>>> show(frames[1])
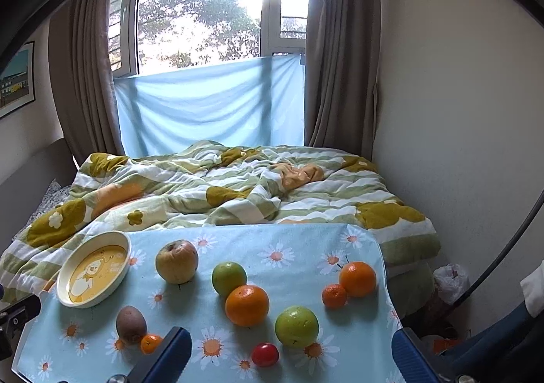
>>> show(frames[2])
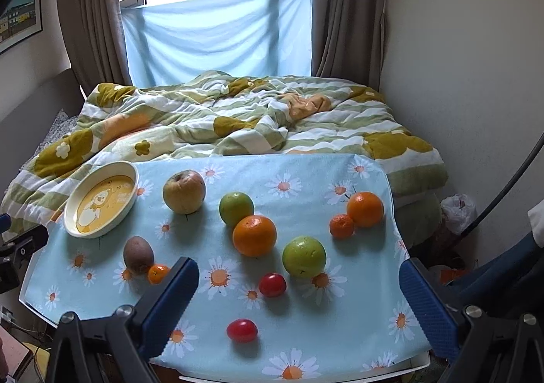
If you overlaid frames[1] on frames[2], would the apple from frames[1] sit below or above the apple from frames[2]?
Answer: Below
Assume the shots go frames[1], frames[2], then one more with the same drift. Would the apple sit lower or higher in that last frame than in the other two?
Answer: Higher
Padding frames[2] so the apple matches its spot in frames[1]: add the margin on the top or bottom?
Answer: Top
